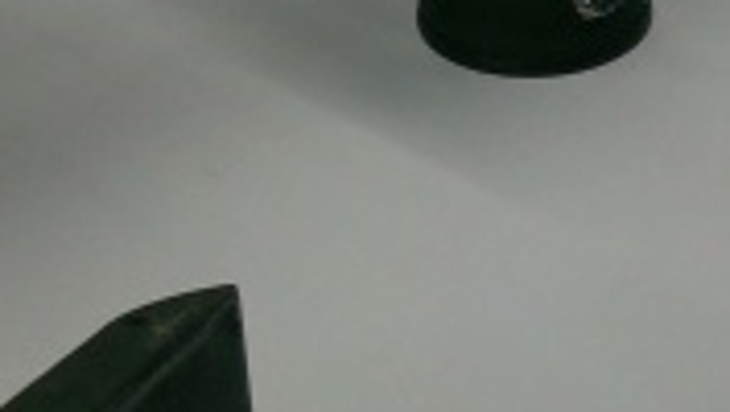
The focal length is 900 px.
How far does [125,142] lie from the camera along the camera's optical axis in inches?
11.70

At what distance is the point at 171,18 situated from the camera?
353 mm

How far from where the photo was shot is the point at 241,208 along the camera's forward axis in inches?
10.37

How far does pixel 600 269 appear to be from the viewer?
0.731 ft

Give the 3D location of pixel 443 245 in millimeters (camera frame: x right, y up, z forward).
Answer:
(21, -10, 239)

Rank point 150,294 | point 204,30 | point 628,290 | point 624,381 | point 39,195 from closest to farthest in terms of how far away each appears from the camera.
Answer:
point 624,381, point 628,290, point 150,294, point 39,195, point 204,30

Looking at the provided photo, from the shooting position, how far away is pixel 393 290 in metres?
0.23

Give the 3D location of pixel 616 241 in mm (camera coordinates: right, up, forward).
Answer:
(66, -9, 230)

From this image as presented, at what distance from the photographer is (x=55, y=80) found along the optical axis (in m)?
0.33

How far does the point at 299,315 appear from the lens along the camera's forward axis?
0.23 meters

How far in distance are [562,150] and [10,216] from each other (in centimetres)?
15.6

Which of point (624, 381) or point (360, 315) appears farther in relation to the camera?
point (360, 315)

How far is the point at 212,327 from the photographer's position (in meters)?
0.09

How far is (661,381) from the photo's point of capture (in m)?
0.19

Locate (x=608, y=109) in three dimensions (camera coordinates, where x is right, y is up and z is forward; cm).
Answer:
(7.6, 3.1, 27.4)

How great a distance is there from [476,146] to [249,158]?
0.07 meters

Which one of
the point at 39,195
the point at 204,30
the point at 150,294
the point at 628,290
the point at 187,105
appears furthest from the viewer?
the point at 204,30

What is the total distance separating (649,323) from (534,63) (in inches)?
4.46

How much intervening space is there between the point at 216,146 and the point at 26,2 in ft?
0.44

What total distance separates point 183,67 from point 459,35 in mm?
95

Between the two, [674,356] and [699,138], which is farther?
[699,138]

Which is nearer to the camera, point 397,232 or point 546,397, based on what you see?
point 546,397

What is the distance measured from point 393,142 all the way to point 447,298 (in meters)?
0.07
